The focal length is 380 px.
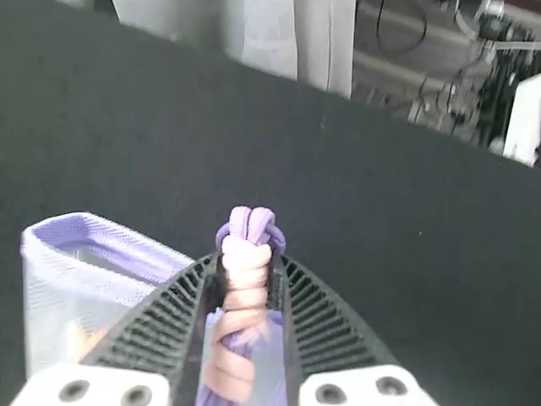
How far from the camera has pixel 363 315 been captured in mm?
300

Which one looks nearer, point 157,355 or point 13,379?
point 157,355

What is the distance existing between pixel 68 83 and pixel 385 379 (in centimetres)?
40.2

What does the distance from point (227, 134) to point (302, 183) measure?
0.277 ft

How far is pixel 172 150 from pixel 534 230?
321 mm

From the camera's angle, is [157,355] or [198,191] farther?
[198,191]

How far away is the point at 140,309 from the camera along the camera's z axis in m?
0.098

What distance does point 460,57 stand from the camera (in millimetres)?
1230

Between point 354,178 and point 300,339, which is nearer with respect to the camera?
point 300,339

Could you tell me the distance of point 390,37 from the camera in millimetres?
1261

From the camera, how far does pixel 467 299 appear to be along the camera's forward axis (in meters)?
0.304

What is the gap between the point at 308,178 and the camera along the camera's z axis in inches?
13.39

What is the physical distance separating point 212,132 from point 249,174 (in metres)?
0.056

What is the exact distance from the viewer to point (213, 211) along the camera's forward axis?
1.085ft

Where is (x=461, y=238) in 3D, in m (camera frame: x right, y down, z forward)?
(0.163, 0.033, 0.321)

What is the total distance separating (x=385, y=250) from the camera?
318 mm

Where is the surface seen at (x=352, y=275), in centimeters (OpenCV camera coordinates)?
(7.1, 6.1, 31.1)

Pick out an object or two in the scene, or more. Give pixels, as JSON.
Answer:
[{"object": "purple cord", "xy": [247, 223]}]
